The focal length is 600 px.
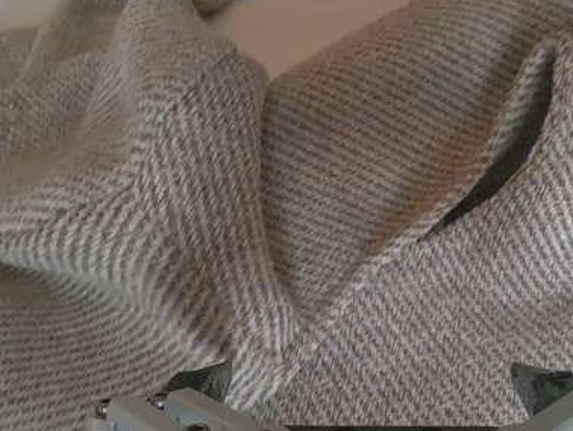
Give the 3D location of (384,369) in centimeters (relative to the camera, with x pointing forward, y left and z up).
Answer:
(26.3, -4.4, -7.0)

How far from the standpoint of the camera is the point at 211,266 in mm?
237

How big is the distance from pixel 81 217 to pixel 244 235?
63 millimetres

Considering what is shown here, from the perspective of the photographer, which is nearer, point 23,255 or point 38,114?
point 23,255

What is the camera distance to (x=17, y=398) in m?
0.263

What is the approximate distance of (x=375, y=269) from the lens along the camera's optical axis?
0.265 meters

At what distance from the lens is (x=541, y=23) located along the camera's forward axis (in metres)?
0.280

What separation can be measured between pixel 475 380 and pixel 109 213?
0.556 ft

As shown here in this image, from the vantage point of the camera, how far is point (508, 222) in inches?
10.22

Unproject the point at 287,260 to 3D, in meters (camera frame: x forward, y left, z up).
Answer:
(0.268, -0.001, -0.020)

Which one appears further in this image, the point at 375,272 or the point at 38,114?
the point at 38,114

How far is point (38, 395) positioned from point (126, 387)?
3.8 cm

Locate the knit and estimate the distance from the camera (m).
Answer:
(323, 173), 0.276 m

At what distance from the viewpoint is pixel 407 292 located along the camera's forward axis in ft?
0.888

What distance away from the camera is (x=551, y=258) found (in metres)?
0.264

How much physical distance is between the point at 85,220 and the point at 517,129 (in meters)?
0.191

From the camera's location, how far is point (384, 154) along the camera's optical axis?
0.280 metres
